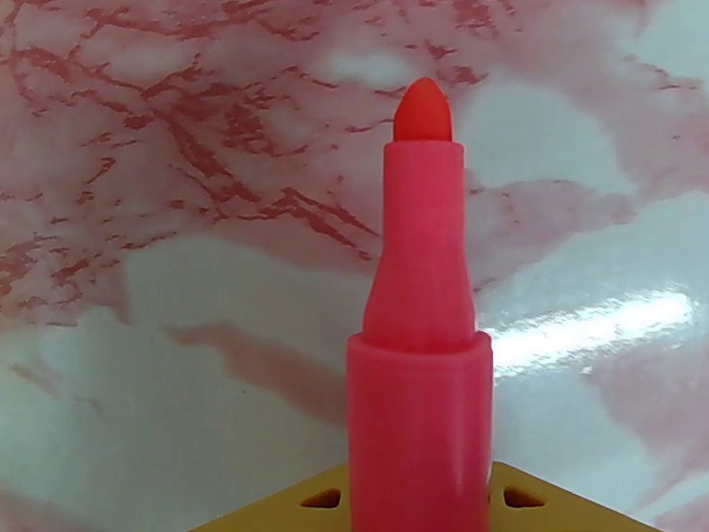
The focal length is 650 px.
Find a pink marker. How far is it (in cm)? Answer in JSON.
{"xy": [418, 355], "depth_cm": 5.7}
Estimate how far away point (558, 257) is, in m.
0.105
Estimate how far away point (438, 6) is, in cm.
9.5
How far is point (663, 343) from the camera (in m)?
0.112
